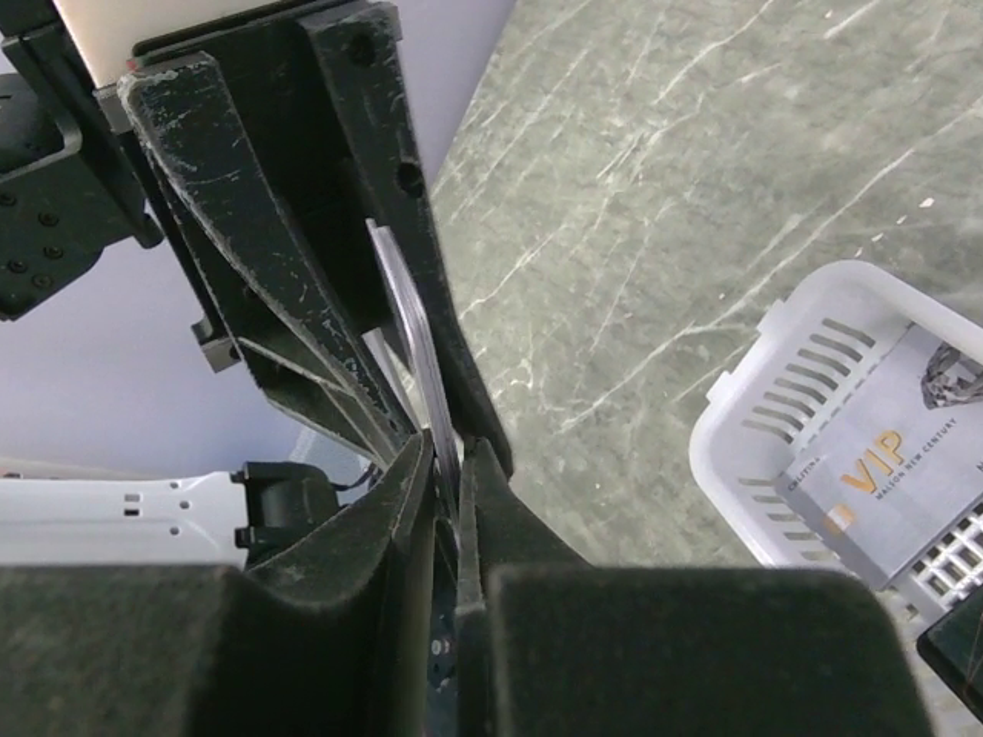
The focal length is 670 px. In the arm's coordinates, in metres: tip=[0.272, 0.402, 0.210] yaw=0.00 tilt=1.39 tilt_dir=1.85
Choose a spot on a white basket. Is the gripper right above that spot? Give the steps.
White basket: pixel (828, 330)
Going straight down, the gripper lands at: (882, 518)
Gap right in the image: about 0.004 m
Gap up in the image: about 0.069 m
Image right, in the arm's axes = (cos(yaw), sin(yaw)) = (cos(0.00), sin(0.00)) = (1.000, 0.000)
Image up, in the arm's axes = (-sin(yaw), cos(yaw)) = (0.000, 1.000)
Move = gap right * image right + gap up * image up = 0.004 * (1.000, 0.000) + 0.069 * (0.000, 1.000) = (0.004, 0.069) m
Target = tip + move = (0.272, 0.402) + (0.004, 0.069) = (0.276, 0.471) m
Length of the move = sqrt(0.004^2 + 0.069^2) = 0.069 m
Lined up (within 0.02 m)? 0.069 >= 0.02, so no
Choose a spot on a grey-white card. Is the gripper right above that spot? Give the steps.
Grey-white card: pixel (936, 429)
Going straight down, the gripper lands at: (882, 518)
Gap right in the image: about 0.026 m
Gap up in the image: about 0.028 m
Image right, in the arm's axes = (cos(yaw), sin(yaw)) = (cos(0.00), sin(0.00)) = (1.000, 0.000)
Image up, in the arm's axes = (-sin(yaw), cos(yaw)) = (0.000, 1.000)
Move = gap right * image right + gap up * image up = 0.026 * (1.000, 0.000) + 0.028 * (0.000, 1.000) = (0.026, 0.028) m
Target = tip + move = (0.272, 0.402) + (0.026, 0.028) = (0.298, 0.430) m
Length of the move = sqrt(0.026^2 + 0.028^2) = 0.038 m
Lined up (within 0.02 m)? 0.038 >= 0.02, so no
